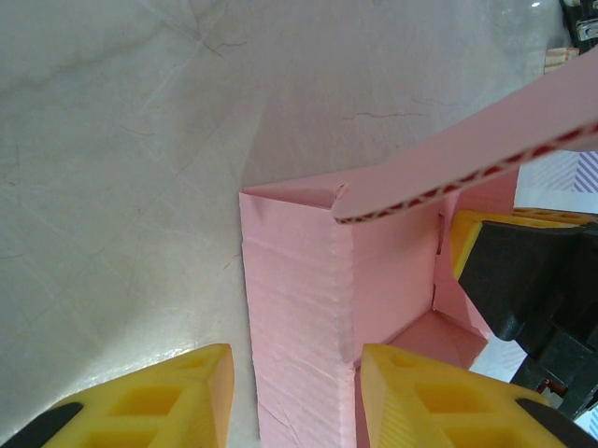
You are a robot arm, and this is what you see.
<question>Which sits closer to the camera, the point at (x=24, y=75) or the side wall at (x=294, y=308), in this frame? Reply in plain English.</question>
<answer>Pretty sure it's the point at (x=24, y=75).</answer>
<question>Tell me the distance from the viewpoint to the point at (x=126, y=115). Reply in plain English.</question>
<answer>Roughly 0.089 m from the viewpoint.</answer>
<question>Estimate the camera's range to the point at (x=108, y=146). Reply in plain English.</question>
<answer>Looks like 0.087 m.</answer>
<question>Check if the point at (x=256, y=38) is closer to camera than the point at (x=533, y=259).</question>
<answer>Yes.</answer>
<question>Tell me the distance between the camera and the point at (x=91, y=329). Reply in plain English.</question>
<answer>I'd estimate 0.091 m.</answer>
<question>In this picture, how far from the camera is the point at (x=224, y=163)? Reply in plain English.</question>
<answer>0.111 m.</answer>
